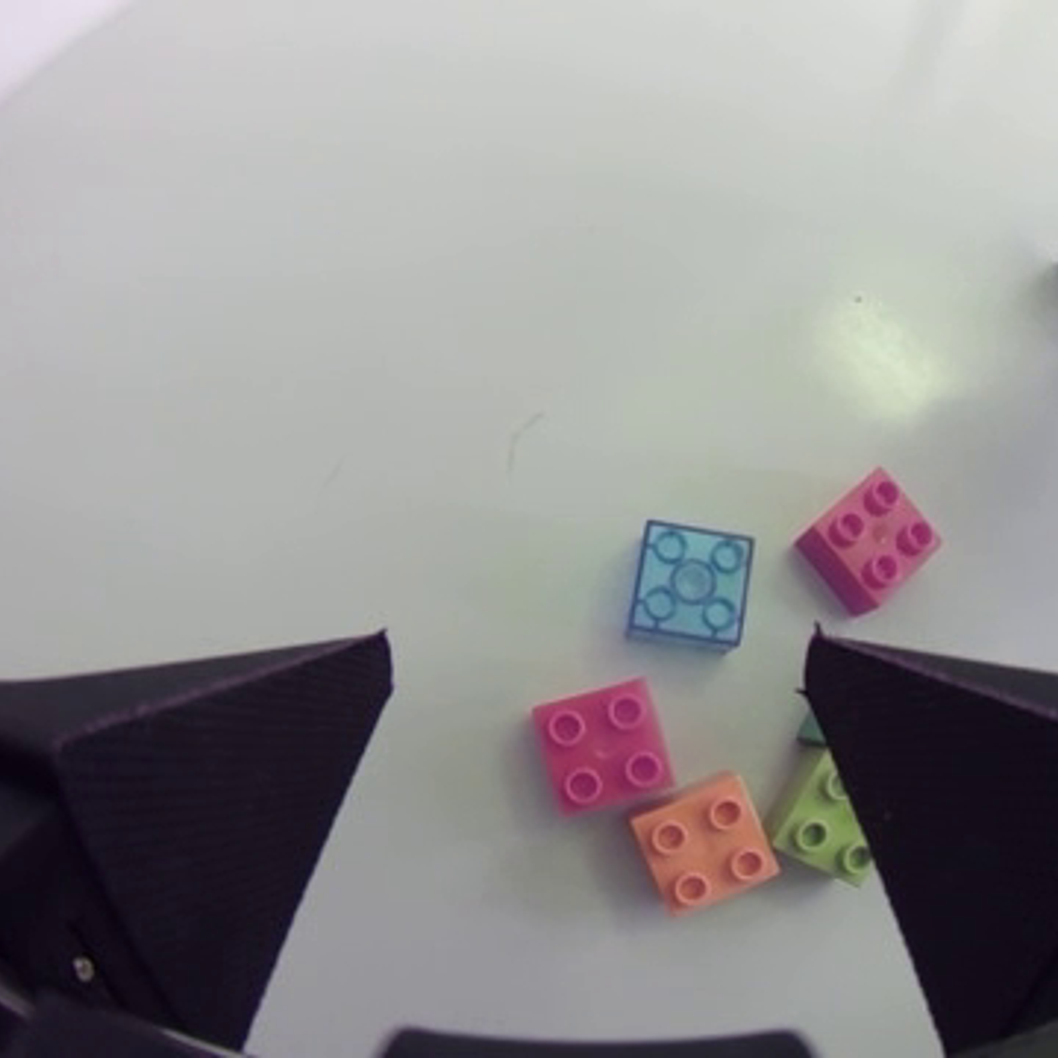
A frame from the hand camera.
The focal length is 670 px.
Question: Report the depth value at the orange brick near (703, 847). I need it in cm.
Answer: 15.3 cm

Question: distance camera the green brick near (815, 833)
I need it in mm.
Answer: 153 mm

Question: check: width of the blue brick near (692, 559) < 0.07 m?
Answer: yes

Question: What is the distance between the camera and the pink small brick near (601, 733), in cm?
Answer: 16.5 cm

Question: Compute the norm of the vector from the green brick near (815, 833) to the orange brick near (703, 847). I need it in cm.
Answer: 3.0 cm

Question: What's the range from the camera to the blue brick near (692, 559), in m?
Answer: 0.180 m

